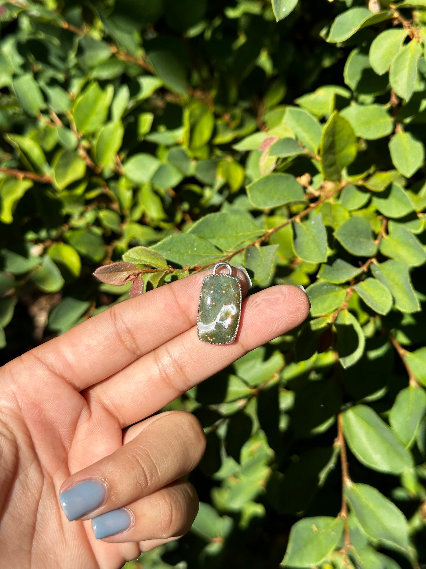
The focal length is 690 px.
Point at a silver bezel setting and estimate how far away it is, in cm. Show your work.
Pixel: (239, 311)
Endpoints: (217, 345), (224, 274)
Size in pixels = √((224 - 217)² + (345 - 274)²) = 71 px
Real size ≈ 2.3 cm
Depth = focal length × real size / size in pixels = 690 × 2.3 / 71 = 22.4 cm
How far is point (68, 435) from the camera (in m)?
0.240
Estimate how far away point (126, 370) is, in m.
0.250
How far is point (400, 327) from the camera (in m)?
0.250
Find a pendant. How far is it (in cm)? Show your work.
Pixel: (219, 307)
Endpoints: (215, 343), (224, 263)
Size in pixels = √((224 - 215)² + (343 - 263)²) = 81 px
Real size ≈ 2.6 cm
Depth = focal length × real size / size in pixels = 690 × 2.6 / 81 = 22.1 cm
